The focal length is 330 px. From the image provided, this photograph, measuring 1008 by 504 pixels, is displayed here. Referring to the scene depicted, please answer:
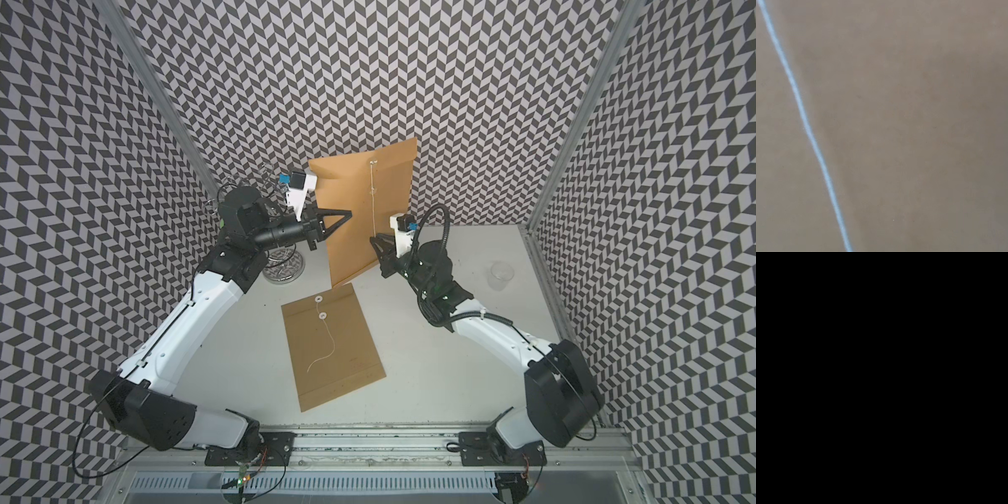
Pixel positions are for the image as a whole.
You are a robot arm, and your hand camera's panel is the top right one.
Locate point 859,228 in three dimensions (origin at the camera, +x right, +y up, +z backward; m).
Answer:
(-0.006, -0.026, -0.093)

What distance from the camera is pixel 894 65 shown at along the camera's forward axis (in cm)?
7.5

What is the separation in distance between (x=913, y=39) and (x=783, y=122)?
37mm

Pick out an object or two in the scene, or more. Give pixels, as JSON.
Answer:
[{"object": "string", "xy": [779, 44]}]

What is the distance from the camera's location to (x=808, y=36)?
0.239 feet

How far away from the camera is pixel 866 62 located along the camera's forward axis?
0.07 meters

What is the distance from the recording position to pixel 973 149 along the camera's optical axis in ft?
0.27

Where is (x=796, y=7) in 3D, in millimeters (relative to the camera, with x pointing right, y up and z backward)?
(-19, 25, -70)

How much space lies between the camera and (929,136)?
8.2 cm

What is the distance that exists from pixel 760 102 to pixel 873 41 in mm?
31

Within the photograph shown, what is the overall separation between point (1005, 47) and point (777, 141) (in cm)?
5.8

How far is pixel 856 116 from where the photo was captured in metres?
0.08

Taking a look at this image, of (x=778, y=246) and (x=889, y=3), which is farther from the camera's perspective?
(x=778, y=246)

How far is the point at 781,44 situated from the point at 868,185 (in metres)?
0.04

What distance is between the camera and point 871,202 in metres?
0.09

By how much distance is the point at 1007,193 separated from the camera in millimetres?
88

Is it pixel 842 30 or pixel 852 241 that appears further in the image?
pixel 852 241
